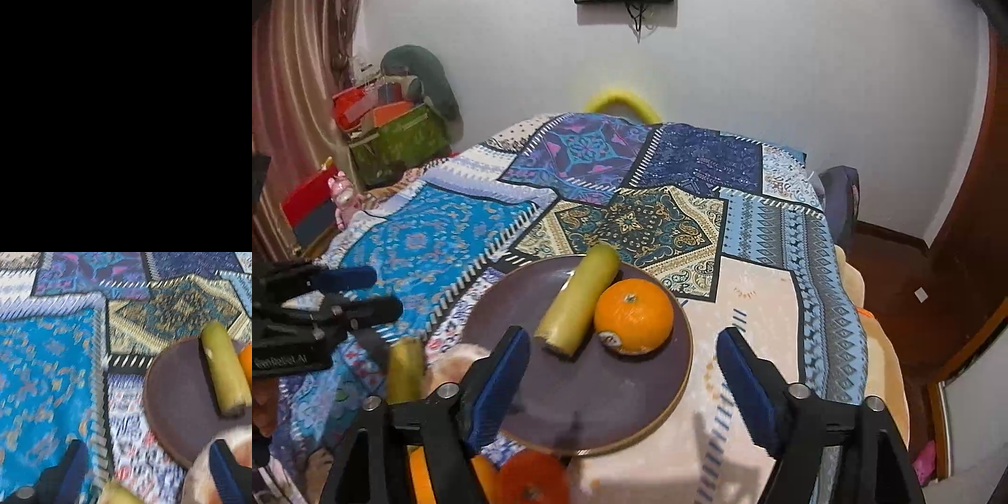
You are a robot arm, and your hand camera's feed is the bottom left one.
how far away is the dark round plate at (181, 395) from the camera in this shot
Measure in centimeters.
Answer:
25.4 cm.
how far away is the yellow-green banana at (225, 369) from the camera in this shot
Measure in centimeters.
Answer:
24.6 cm.
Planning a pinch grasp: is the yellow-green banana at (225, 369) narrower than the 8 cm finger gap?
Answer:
Yes.
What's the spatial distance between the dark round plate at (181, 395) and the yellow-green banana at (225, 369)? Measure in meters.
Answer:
0.052 m.
